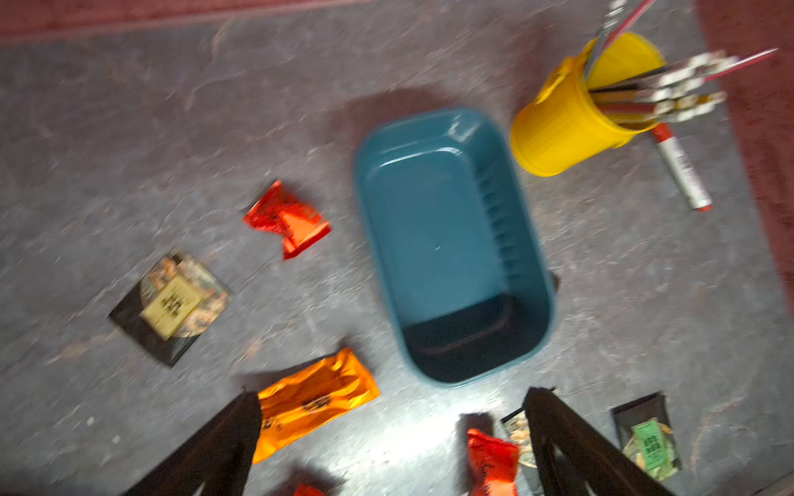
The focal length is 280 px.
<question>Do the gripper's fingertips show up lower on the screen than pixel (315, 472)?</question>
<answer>No.</answer>
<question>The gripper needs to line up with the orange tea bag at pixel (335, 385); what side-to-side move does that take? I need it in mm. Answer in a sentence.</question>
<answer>In the left-right direction, the orange tea bag at pixel (335, 385) is displaced from the claw by 60 mm left.</answer>
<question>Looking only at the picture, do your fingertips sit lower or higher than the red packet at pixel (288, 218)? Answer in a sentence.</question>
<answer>In the picture, the fingertips appear lower than the red packet at pixel (288, 218).</answer>
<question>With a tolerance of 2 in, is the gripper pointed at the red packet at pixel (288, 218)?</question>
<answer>no</answer>
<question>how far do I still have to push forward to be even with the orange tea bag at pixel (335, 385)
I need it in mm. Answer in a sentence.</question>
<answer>The orange tea bag at pixel (335, 385) lies ahead of the gripper tips, along the gripper axis, by 135 mm.</answer>
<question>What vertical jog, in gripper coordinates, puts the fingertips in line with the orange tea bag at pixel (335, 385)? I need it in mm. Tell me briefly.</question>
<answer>Move the gripper 162 mm down.</answer>
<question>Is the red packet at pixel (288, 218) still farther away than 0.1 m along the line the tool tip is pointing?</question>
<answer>yes</answer>
